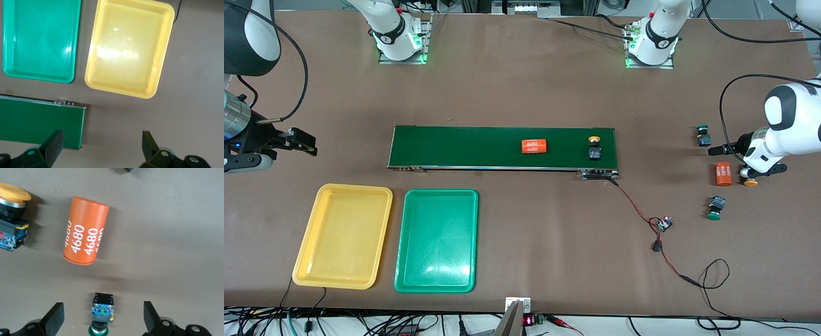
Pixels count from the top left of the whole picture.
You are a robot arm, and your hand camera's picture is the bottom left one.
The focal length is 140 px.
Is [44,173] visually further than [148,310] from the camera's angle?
Yes

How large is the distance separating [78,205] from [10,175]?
0.338 ft

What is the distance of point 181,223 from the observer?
0.203 metres

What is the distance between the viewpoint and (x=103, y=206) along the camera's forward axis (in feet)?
0.522

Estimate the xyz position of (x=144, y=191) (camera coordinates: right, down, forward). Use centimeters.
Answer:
(4.3, -8.5, 18.4)

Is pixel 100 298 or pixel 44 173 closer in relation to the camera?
pixel 44 173

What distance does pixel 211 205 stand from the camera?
194 mm

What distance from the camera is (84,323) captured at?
27.1 cm

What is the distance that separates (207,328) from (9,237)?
403 mm

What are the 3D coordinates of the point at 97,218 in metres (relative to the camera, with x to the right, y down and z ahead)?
(-0.018, -0.041, 0.161)

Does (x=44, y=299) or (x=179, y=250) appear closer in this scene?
(x=179, y=250)

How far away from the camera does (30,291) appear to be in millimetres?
237

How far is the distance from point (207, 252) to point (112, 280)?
6.51 inches

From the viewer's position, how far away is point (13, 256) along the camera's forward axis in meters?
0.212

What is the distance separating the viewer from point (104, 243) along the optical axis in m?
0.210

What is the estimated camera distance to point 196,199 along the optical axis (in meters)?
0.190

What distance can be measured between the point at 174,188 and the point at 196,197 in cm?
3.6
